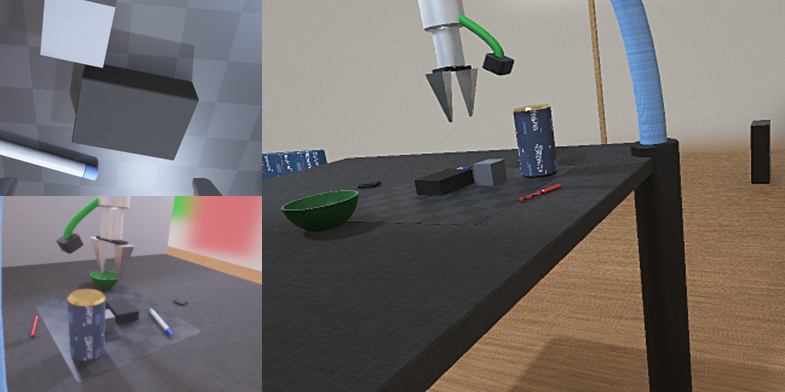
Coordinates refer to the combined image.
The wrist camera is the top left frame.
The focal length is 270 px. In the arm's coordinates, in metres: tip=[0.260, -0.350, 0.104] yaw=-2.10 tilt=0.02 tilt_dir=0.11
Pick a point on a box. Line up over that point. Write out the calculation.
Box: pixel (133, 111)
Where the gripper would land: (118, 49)
Offset right in the image ≈ 0.010 m
Offset up in the image ≈ -0.037 m
Image right, in the arm's axes = (cos(yaw), sin(yaw)) = (cos(-2.10), sin(-2.10)) = (-0.505, -0.863)
Image up, in the arm's axes = (-sin(yaw), cos(yaw)) = (0.863, -0.505)
Move = offset right × image right + offset up × image up = 0.010 × (-0.505, -0.863) + (-0.037) × (0.863, -0.505) = (-0.037, 0.010) m
Target = tip + move = (0.260, -0.350) + (-0.037, 0.010) = (0.223, -0.340) m
Length of the move = √((-0.037)² + 0.010²) = 0.038 m
Lined up to begin with (within 0.02 m)? 0.038 ≥ 0.02, so no
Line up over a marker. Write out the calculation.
Marker: pixel (34, 156)
Where the gripper would land: (118, 49)
Offset right in the image ≈ -0.079 m
Offset up in the image ≈ -0.100 m
Image right, in the arm's axes = (cos(yaw), sin(yaw)) = (cos(-2.10), sin(-2.10)) = (-0.505, -0.863)
Image up, in the arm's axes = (-sin(yaw), cos(yaw)) = (0.863, -0.505)
Move = offset right × image right + offset up × image up = -0.079 × (-0.505, -0.863) + (-0.100) × (0.863, -0.505) = (-0.046, 0.119) m
Target = tip + move = (0.260, -0.350) + (-0.046, 0.119) = (0.214, -0.231) m
Length of the move = √((-0.046)² + 0.119²) = 0.128 m
Lined up to begin with (within 0.02 m)? 0.128 ≥ 0.02, so no
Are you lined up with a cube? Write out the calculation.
Cube: pixel (78, 22)
Where the gripper would land: (118, 49)
Offset right in the image ≈ -0.021 m
Offset up in the image ≈ 0.034 m
Image right, in the arm's axes = (cos(yaw), sin(yaw)) = (cos(-2.10), sin(-2.10)) = (-0.505, -0.863)
Image up, in the arm's axes = (-sin(yaw), cos(yaw)) = (0.863, -0.505)
Move = offset right × image right + offset up × image up = -0.021 × (-0.505, -0.863) + 0.034 × (0.863, -0.505) = (0.040, 0.001) m
Target = tip + move = (0.260, -0.350) + (0.040, 0.001) = (0.300, -0.349) m
Length of the move = √(0.040² + 0.001²) = 0.040 m
Lined up (within 0.02 m)? 0.040 ≥ 0.02, so no
